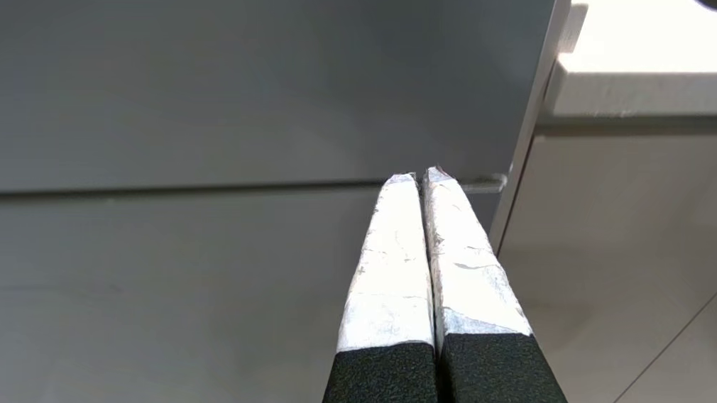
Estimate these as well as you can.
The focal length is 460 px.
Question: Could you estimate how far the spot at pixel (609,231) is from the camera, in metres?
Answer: Looks like 0.499 m.

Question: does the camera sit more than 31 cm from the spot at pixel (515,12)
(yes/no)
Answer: No.

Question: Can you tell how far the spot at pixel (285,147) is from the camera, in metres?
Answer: The spot at pixel (285,147) sits about 0.295 m away.

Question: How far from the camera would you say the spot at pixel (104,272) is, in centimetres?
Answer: Somewhere near 35.9 cm.

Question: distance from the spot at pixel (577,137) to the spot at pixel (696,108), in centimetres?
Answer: Looks like 10.0 cm.

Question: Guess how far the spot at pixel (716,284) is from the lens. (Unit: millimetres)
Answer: Its depth is about 585 mm.

